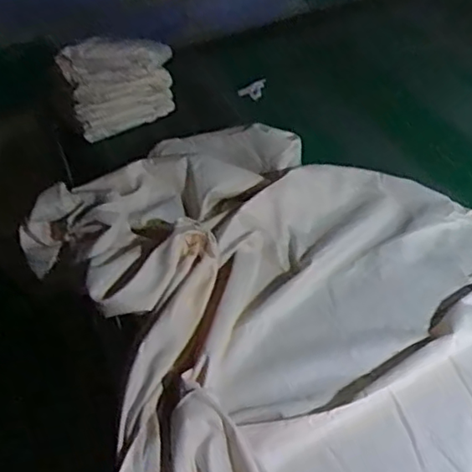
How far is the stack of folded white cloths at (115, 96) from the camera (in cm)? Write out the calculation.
Edge pixels: (66, 82), (170, 48)
True size ~ 21.0 cm
Size in the image = sqrt((170 - 66)**2 + (82 - 48)**2) = 109 px
Focal length ~ 600 px
Depth = focal length * true size / size in the image = 600 * 21.0 / 109 = 115.6 cm
